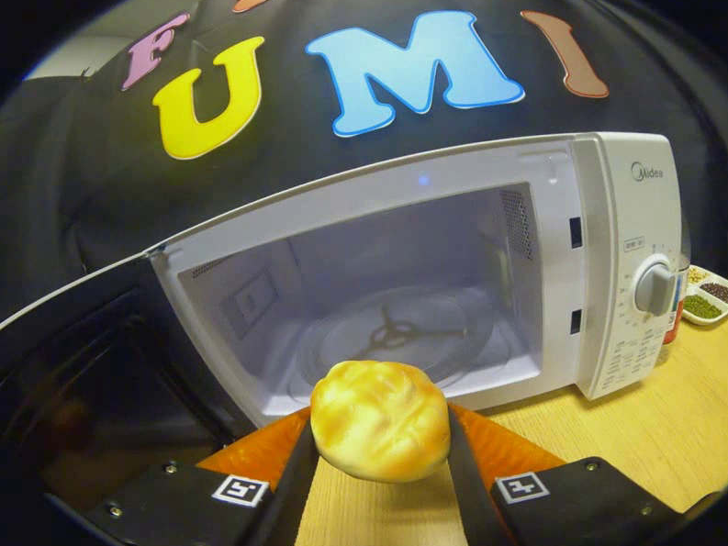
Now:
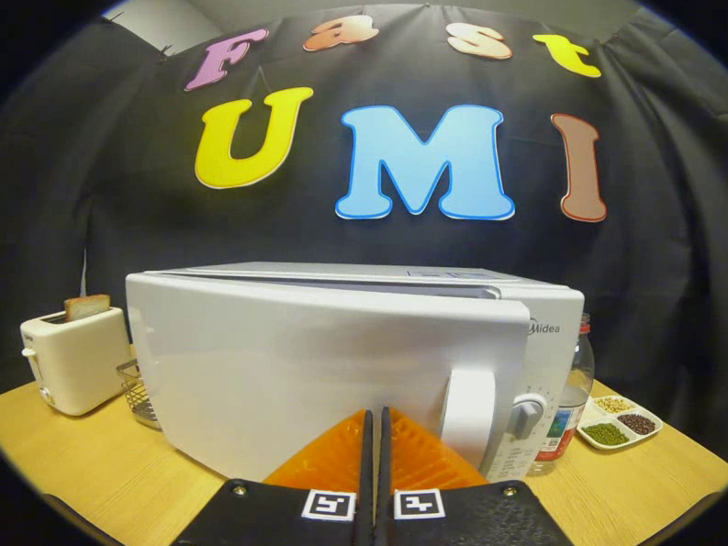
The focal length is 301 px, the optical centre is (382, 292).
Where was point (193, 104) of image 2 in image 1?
[137, 96]
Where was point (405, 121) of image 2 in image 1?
[376, 35]
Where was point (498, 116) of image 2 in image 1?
[469, 16]
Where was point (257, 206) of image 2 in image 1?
[246, 159]
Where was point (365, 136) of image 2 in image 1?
[339, 57]
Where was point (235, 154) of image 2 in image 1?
[203, 118]
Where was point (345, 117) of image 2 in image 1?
[309, 48]
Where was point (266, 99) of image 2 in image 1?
[215, 61]
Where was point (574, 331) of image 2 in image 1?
[673, 178]
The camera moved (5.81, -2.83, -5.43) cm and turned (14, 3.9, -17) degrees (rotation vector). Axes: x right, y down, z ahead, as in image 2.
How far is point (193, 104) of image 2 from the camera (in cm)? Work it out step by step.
In image 1: (137, 96)
Lens distortion: too large to triangulate
Depth ~ 56.3 cm
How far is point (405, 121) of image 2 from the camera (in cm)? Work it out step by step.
In image 1: (376, 35)
Lens distortion: too large to triangulate
Depth ~ 53.0 cm
